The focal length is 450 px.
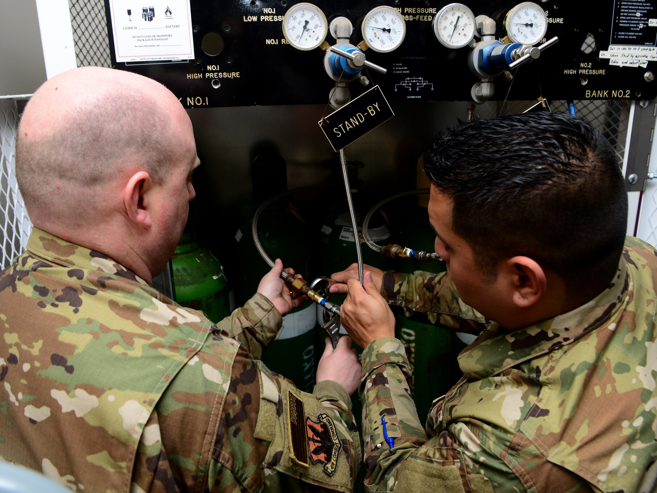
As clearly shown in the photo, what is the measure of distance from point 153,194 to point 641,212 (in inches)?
42.9

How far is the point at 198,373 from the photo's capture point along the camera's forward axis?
603 millimetres

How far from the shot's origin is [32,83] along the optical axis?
53.4 inches

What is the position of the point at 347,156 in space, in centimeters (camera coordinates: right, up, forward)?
(6, 30, 152)

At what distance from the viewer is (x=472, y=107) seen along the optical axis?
1003 mm

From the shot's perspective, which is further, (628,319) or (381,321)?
(381,321)

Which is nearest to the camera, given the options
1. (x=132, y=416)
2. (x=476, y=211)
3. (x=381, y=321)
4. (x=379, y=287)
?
(x=132, y=416)

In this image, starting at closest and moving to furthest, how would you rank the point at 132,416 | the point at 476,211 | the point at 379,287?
the point at 132,416
the point at 476,211
the point at 379,287

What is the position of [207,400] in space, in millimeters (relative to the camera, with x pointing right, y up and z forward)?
(-158, -201, 595)

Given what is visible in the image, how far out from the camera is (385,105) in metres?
0.91

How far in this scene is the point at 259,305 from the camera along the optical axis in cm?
105

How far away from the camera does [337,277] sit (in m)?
1.13

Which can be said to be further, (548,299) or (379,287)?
(379,287)

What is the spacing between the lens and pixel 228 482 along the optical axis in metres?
0.61

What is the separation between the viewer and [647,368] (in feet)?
2.04

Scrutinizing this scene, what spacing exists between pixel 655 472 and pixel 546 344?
0.66 ft

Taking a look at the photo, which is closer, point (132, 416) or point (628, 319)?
point (132, 416)

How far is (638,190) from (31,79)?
1.67 metres

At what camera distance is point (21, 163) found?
0.65 meters

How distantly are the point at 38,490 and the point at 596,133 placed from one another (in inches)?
29.0

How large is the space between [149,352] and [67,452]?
0.49ft

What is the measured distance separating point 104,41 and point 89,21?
1.8 inches

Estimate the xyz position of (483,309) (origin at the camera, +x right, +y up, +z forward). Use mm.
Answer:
(253, -103, 737)
